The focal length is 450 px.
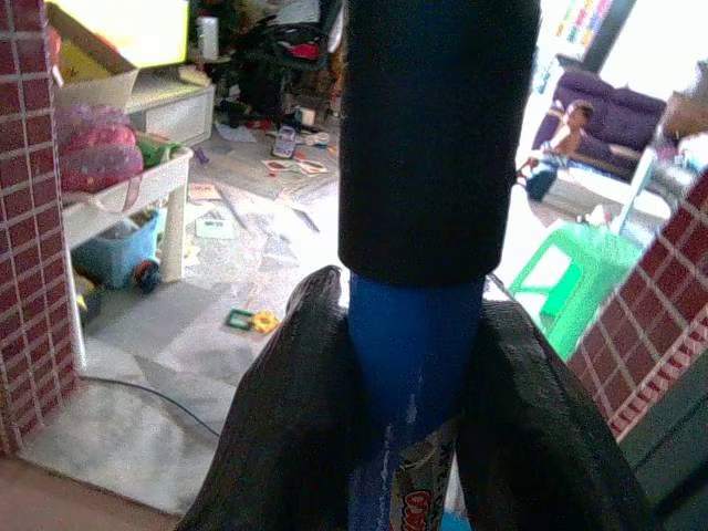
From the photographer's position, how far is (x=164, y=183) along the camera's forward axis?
1060 millimetres

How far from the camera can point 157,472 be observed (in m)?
0.842

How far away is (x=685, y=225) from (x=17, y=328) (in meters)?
0.946

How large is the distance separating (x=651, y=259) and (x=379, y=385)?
0.630 m

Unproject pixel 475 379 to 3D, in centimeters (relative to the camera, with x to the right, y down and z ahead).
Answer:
(1.8, 1.8, 6.9)

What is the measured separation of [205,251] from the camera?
142.1 cm

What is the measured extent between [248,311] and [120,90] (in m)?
0.626

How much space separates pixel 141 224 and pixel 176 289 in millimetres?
198

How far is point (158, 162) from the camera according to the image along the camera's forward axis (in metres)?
1.054

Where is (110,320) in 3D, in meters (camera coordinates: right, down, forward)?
(-0.594, 0.143, 1.092)

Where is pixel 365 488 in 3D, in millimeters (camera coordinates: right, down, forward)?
(2, 40, 80)

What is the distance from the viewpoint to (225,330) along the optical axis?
1168 mm

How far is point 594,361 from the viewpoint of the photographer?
24.31 inches

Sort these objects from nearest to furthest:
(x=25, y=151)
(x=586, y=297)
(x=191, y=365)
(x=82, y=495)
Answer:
(x=25, y=151) < (x=82, y=495) < (x=191, y=365) < (x=586, y=297)

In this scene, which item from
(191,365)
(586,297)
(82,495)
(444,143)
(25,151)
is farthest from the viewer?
(586,297)

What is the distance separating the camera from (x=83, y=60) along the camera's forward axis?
1.033 meters

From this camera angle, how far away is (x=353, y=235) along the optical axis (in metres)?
0.060

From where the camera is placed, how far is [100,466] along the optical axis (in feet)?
2.699

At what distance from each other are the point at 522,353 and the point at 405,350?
17 mm

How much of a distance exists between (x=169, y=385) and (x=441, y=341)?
1052 millimetres

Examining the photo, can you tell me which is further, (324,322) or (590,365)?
(590,365)

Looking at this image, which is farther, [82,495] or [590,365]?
[82,495]

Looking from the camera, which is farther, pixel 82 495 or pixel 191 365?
pixel 191 365
